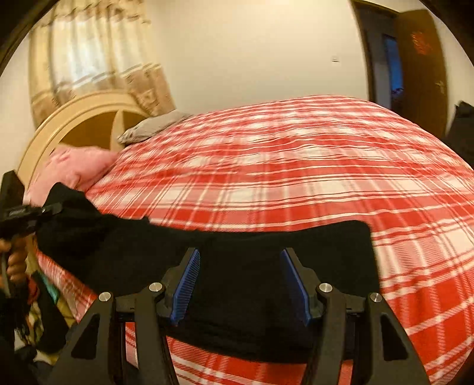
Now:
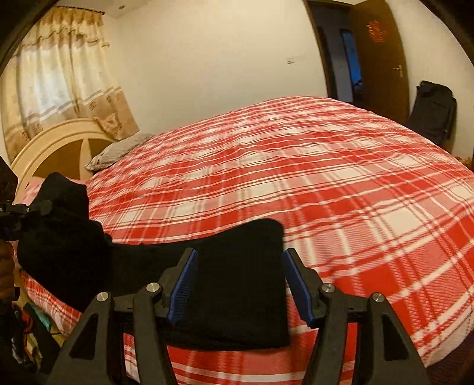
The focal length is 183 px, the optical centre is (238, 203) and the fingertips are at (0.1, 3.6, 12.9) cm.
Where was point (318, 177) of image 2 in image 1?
[384, 184]
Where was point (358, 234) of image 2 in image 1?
[430, 248]
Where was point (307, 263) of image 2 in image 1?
[392, 271]
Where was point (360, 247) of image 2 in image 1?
[433, 261]
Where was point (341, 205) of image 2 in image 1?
[412, 217]
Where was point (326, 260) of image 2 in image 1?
[408, 269]
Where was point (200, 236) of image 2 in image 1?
[266, 229]
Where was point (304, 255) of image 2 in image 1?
[388, 262]
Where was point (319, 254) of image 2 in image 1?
[402, 263]
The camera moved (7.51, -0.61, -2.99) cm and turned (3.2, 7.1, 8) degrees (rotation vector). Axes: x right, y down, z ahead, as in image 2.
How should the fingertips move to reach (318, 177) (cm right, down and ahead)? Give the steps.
Same point in image 1: (384, 184)
Lens distortion: too large to triangulate
Depth ~ 30.9 cm
Right of the camera ~ 14.6 cm
Down from the camera ~ -4.8 cm
From the fingertips = (right, down, depth) - fingertips = (14.6, -4.8, 30.9) - (0.1, 3.6, 12.9) = (14.5, -8.4, 18.0) cm
Between the fingers? no
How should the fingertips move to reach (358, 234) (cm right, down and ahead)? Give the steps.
Same point in image 1: (430, 248)
Lens distortion: too large to triangulate
Depth ~ 16.4 cm
Right of the camera ~ 12.9 cm
Down from the camera ~ 3.3 cm
From the fingertips = (right, down, depth) - fingertips = (12.9, 3.3, 16.4) - (0.1, 3.6, 12.9) = (12.8, -0.3, 3.5) cm
Between the fingers? no
